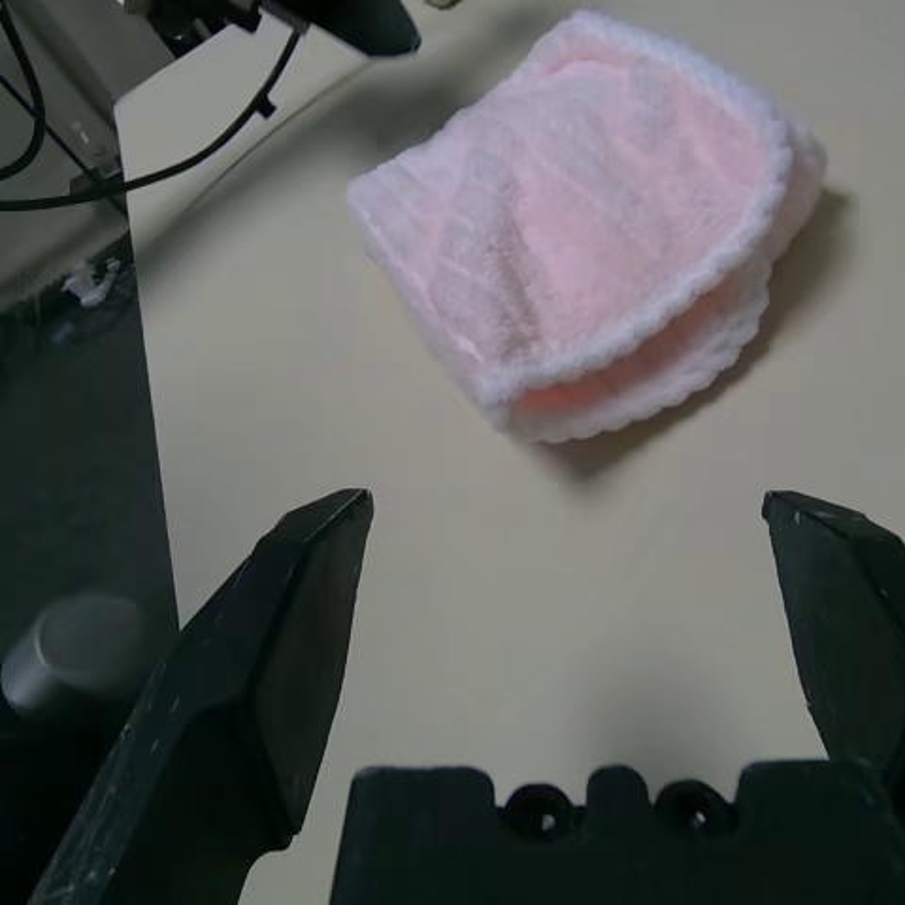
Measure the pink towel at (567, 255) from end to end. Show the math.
True span ≈ 12.6 cm
Edges: (438, 354), (767, 102)
Apparent span = √((767 − 438)² + (354 − 102)²) = 414 px
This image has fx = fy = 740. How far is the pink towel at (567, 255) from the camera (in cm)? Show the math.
Distance = focal length × true span ÷ apparent span = 740 × 12.6 ÷ 414 = 22.5 cm
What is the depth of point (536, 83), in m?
0.295
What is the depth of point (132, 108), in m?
0.633
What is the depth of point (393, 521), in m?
0.232
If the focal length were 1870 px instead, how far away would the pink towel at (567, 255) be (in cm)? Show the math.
Distance = focal length × true span ÷ apparent span = 1870 × 12.6 ÷ 414 = 56.9 cm
